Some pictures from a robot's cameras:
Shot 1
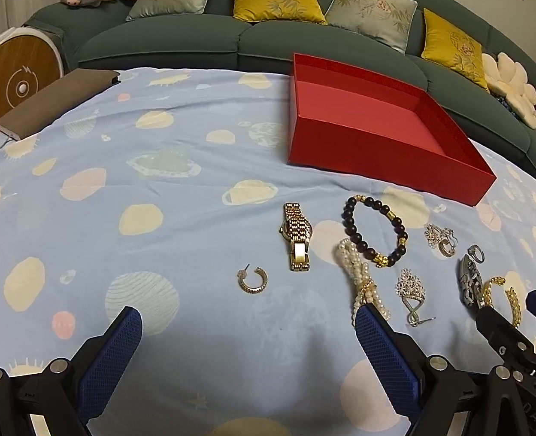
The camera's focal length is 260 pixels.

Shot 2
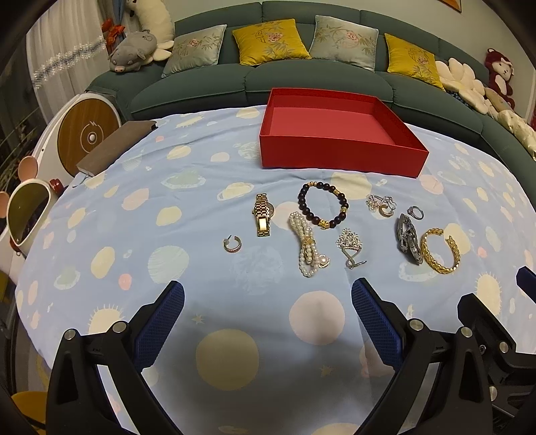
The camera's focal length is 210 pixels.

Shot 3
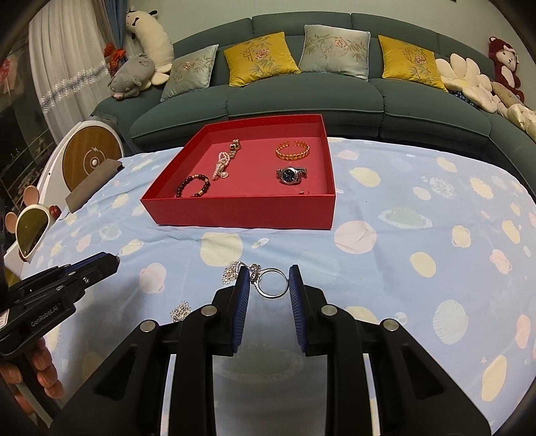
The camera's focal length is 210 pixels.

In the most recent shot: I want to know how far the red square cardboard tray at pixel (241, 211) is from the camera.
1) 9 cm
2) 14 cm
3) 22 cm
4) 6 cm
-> 3
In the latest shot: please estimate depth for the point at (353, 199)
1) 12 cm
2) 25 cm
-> 2
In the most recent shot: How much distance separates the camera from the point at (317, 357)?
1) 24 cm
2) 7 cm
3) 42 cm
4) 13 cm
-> 4
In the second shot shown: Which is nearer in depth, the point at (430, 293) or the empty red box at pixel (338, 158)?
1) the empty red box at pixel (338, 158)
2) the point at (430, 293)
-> 2
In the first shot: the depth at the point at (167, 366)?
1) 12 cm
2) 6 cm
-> 1
